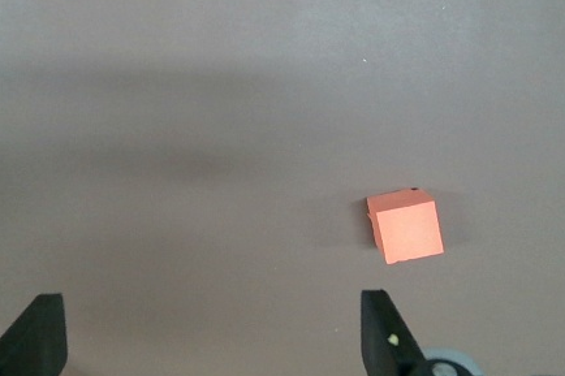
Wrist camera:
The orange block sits 52.8cm from the camera.
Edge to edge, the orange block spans 6.9cm.
